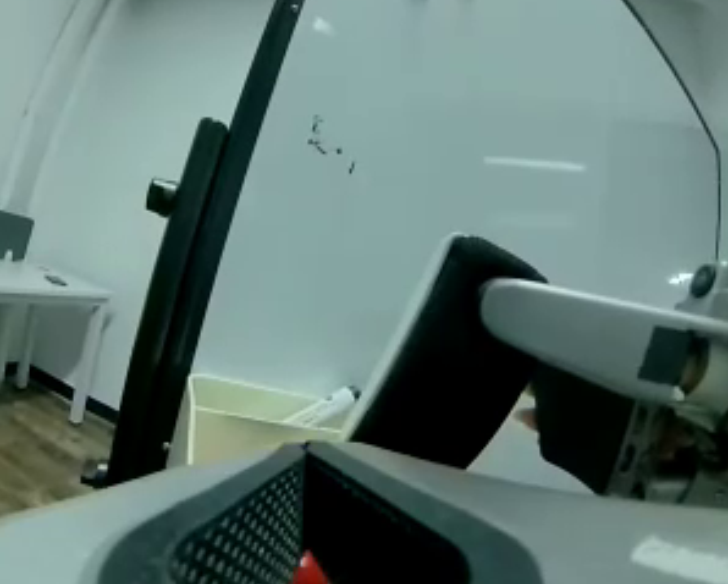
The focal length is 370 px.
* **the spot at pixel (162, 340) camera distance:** 21.2 centimetres
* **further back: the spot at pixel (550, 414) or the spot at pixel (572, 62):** The spot at pixel (572, 62)
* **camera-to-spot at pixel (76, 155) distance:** 164.8 centimetres
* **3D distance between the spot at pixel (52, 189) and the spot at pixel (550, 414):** 249.5 centimetres
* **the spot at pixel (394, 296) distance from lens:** 30.1 centimetres
